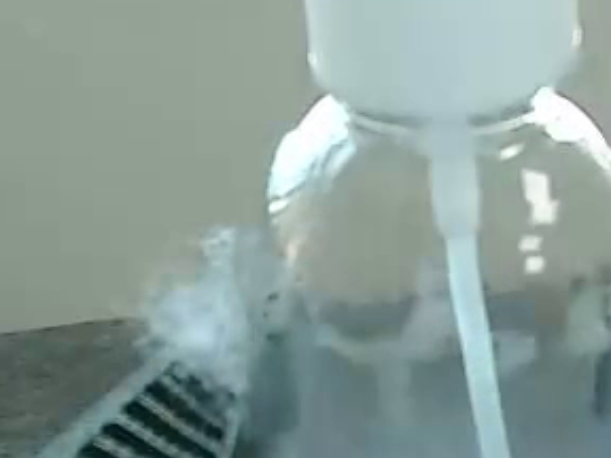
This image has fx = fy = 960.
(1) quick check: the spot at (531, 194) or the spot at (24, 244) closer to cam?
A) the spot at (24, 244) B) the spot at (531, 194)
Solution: B
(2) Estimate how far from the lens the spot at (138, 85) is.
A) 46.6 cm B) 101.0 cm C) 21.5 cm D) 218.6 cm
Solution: A
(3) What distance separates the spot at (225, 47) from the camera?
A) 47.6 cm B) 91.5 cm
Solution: A
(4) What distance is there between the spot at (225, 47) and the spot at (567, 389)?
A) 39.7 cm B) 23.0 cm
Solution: A
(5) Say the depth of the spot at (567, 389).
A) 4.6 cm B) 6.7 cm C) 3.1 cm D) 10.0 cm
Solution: D
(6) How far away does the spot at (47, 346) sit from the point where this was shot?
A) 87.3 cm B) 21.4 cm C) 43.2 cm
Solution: C
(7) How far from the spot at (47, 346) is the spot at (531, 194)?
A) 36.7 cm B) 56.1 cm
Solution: A
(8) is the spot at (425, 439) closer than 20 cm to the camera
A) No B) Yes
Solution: B
